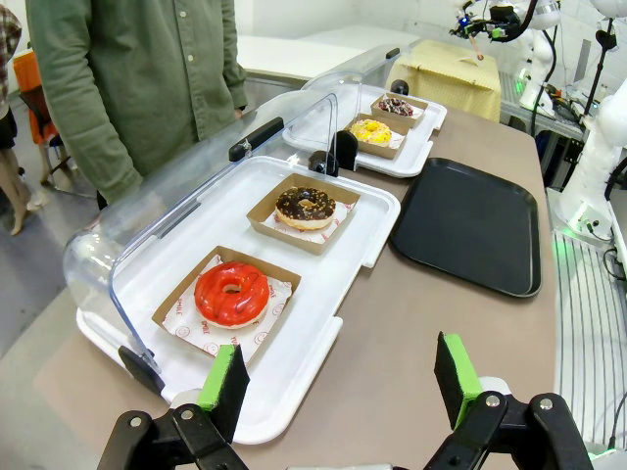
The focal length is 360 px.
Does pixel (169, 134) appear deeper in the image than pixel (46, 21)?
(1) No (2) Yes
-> 2
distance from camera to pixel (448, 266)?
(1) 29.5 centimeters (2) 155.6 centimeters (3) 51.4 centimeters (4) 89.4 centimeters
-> 3
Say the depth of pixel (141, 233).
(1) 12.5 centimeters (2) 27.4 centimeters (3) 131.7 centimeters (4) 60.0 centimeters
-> 2
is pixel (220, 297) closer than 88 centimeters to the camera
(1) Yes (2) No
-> 1
